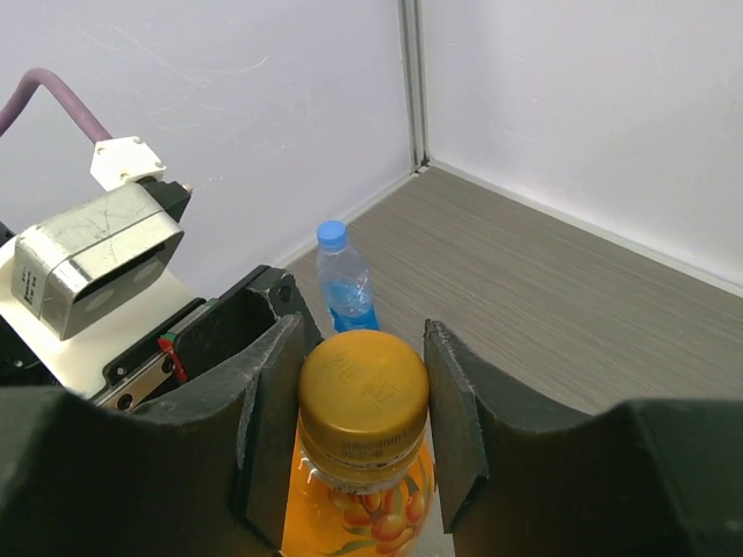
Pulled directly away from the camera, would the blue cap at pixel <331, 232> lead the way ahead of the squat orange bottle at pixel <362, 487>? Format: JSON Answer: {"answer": "yes"}
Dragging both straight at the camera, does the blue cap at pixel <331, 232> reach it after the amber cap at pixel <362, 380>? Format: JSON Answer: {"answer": "yes"}
